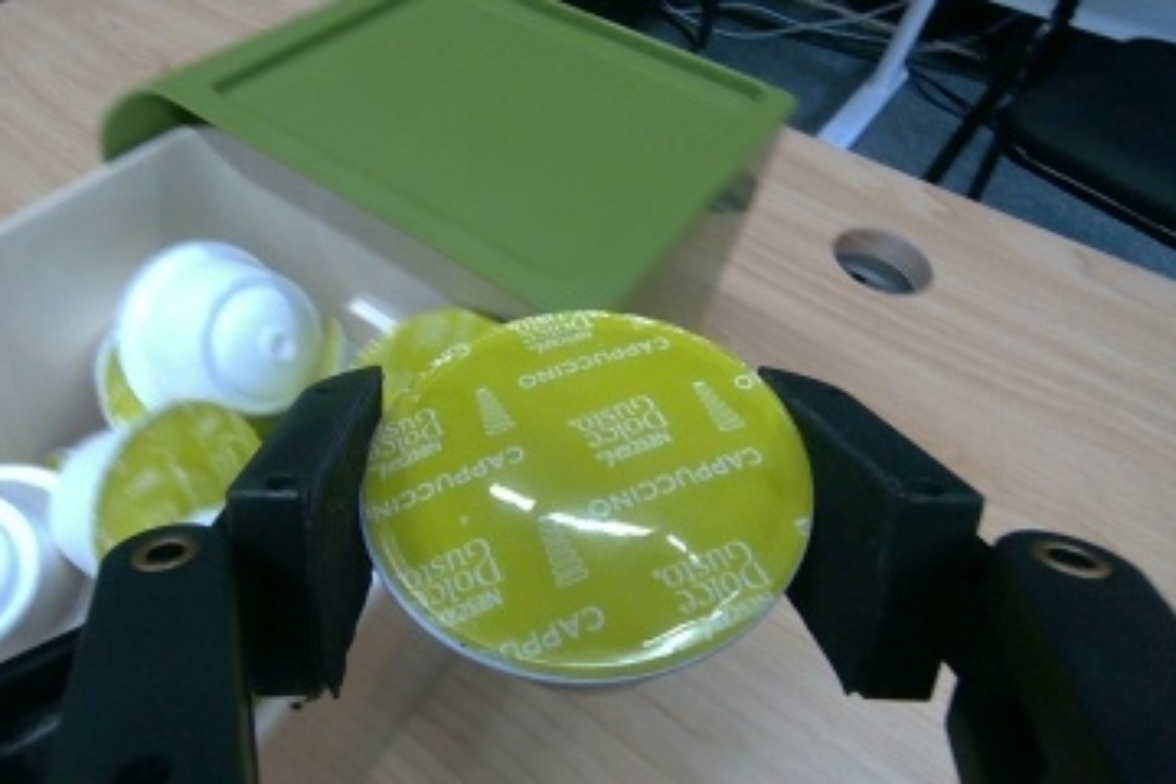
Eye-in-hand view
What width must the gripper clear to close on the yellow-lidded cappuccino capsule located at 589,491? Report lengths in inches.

1.8 in.

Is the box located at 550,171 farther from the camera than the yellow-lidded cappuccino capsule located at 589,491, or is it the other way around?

The box.

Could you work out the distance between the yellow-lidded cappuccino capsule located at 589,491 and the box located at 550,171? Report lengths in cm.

12.7 cm.

